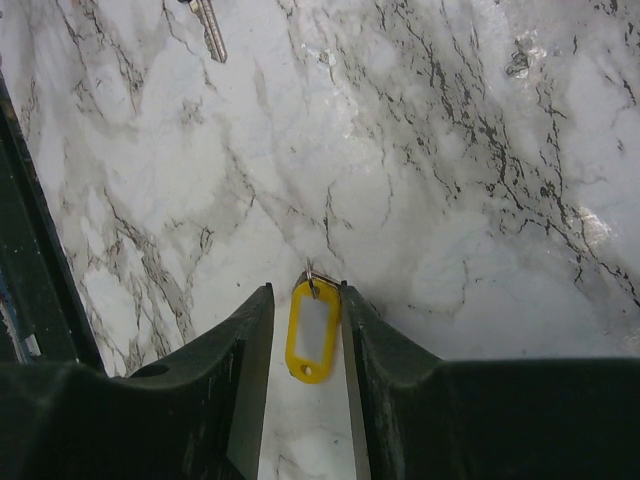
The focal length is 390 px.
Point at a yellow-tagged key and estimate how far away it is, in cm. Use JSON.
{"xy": [316, 292], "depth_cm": 16.8}
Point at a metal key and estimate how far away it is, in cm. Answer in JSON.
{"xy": [216, 52], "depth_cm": 17.5}
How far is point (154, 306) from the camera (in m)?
0.22
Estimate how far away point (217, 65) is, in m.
0.18
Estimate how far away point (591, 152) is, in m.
0.12
